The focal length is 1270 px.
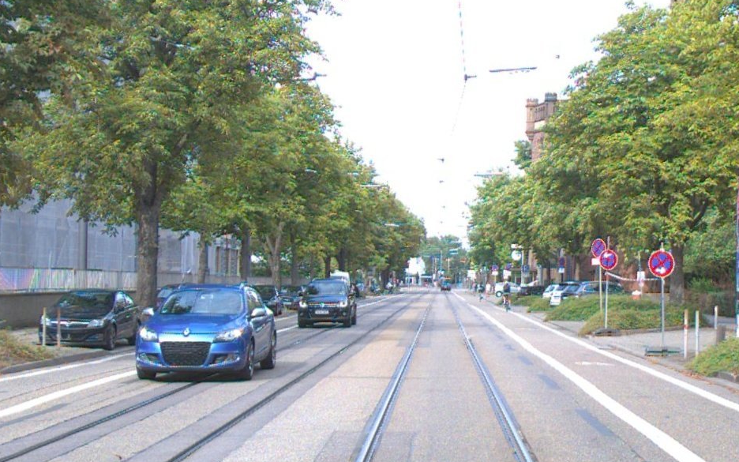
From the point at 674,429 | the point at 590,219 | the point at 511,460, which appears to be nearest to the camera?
the point at 511,460

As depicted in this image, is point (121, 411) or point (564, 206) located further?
point (564, 206)

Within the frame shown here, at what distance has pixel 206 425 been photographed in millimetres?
13698

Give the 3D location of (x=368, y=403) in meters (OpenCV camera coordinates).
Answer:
(-0.02, 2.09, 16.12)

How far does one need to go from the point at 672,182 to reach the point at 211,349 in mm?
24492

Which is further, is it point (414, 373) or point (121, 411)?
point (414, 373)

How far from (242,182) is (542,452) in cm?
3744

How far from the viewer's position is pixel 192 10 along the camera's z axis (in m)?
37.1

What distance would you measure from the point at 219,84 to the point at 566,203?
38.5 meters

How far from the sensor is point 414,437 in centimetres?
1270

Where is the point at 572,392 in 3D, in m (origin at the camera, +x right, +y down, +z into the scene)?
(2.99, 2.25, 18.53)

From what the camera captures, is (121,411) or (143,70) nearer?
(121,411)

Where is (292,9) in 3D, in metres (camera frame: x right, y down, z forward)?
(-2.06, -5.72, 35.05)

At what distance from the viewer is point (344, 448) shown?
38.5 ft

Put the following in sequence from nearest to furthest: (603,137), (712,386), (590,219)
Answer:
1. (712,386)
2. (603,137)
3. (590,219)

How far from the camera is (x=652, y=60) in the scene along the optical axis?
4179 centimetres

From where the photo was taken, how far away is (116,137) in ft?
110

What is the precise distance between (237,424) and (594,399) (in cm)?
572

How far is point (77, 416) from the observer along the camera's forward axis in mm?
14804

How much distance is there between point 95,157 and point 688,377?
57.7ft

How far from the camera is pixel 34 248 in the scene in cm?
6404

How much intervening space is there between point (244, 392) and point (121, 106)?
17108mm

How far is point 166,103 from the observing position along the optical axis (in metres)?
34.6
